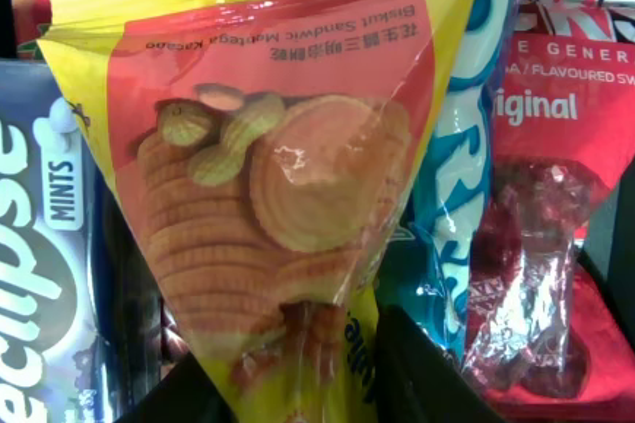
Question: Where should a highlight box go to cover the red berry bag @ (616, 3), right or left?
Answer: Right.

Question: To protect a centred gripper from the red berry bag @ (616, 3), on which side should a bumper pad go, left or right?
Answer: Right.

